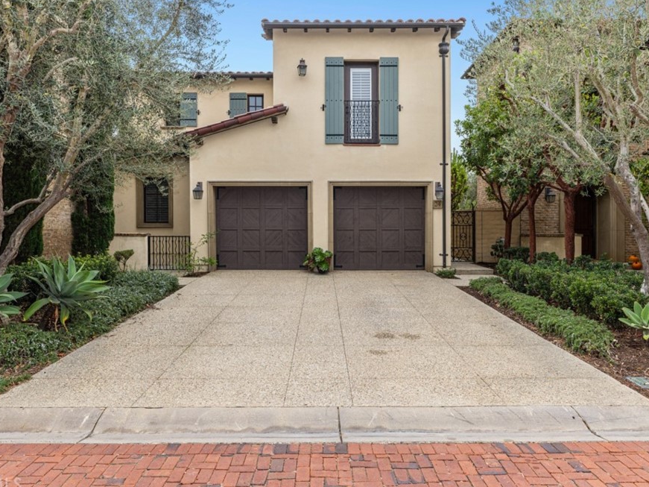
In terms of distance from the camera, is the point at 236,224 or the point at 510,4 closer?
the point at 510,4

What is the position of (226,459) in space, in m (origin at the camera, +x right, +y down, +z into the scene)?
(-0.67, 1.47, 3.08)

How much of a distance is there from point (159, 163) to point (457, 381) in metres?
7.39

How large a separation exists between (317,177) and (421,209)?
9.91ft

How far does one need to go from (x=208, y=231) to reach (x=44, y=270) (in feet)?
21.6

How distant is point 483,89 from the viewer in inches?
327

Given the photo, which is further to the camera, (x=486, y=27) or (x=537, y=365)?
(x=486, y=27)

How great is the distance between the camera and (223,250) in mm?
12532

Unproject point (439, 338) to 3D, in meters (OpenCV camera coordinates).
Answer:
(1.48, 1.23, 5.88)

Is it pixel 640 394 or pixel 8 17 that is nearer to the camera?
pixel 640 394

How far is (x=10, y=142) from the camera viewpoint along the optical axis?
212 inches

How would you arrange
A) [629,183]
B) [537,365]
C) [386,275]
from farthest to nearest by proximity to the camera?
[386,275], [629,183], [537,365]

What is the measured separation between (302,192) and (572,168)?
275 inches

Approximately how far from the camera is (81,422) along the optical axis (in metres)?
3.57

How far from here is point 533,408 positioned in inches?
148

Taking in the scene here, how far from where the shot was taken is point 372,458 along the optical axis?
310cm

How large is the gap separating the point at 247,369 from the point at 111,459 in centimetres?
174

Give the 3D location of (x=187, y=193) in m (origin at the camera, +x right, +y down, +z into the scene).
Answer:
(-4.54, -1.65, 14.83)

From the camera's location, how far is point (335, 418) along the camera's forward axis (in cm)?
360

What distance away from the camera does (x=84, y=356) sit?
506 cm

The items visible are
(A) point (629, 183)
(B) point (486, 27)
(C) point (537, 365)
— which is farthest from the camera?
(B) point (486, 27)

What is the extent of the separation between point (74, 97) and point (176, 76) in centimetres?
150

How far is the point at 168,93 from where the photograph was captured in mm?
6464
